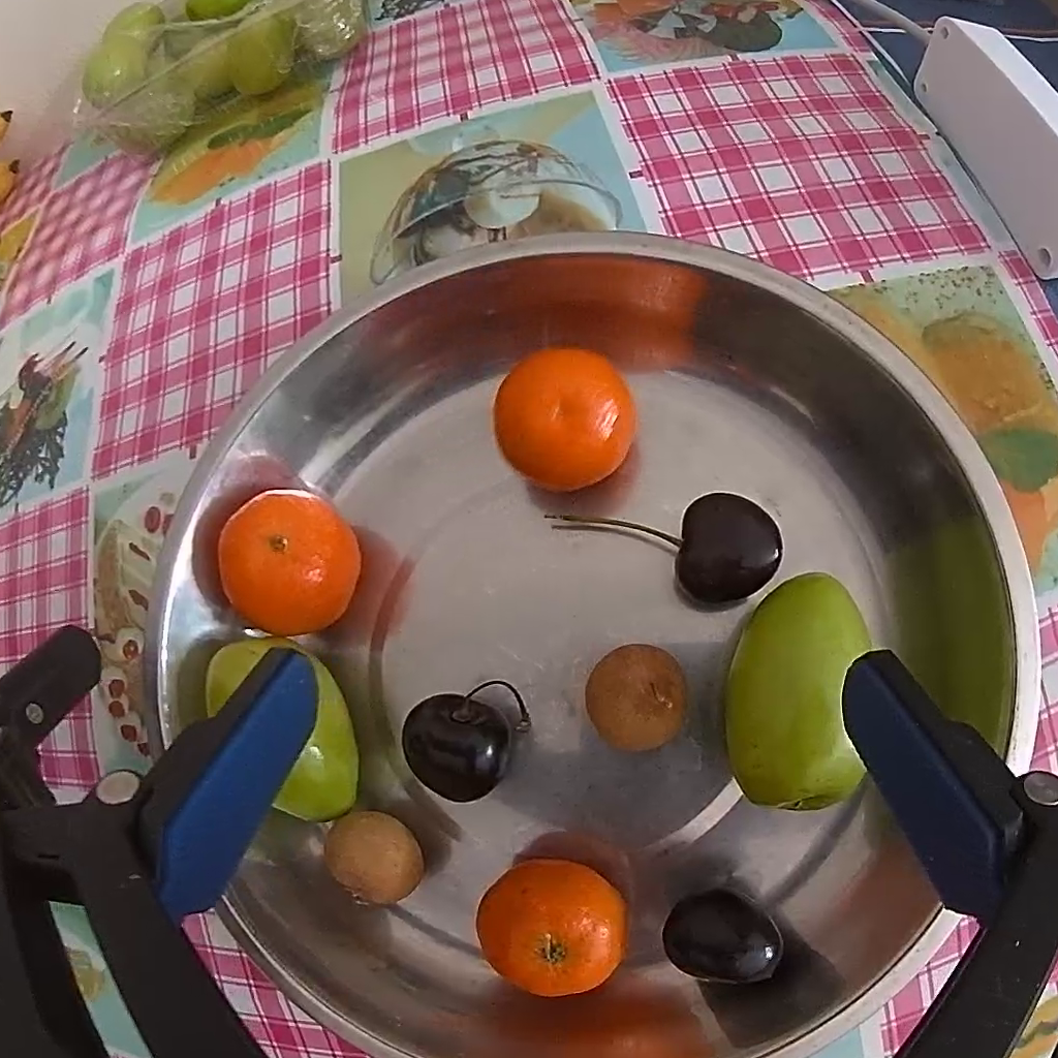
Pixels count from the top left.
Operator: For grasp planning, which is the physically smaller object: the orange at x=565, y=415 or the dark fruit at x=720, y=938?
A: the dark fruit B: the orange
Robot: A: the dark fruit
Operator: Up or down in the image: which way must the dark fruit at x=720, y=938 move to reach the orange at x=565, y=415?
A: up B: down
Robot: A: up
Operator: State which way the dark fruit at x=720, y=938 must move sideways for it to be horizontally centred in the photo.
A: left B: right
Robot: A: left
